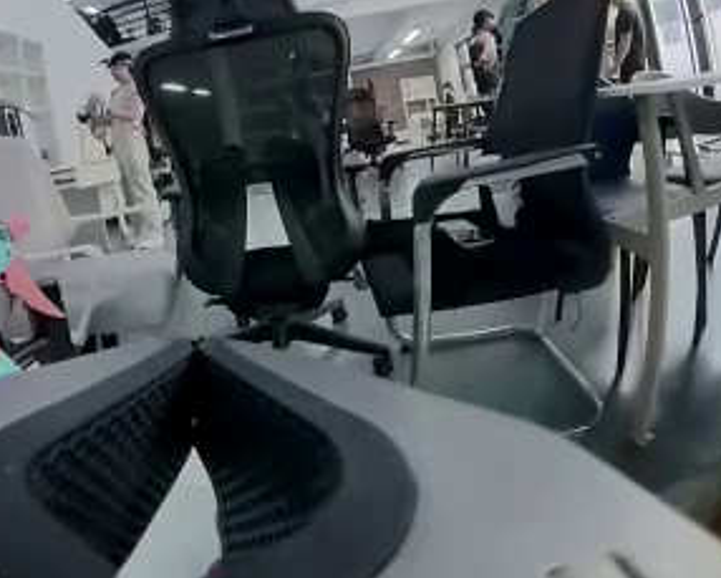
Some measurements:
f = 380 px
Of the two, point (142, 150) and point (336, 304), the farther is point (142, 150).
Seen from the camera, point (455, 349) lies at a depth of 1.38 m.
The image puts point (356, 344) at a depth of 1.19 m.
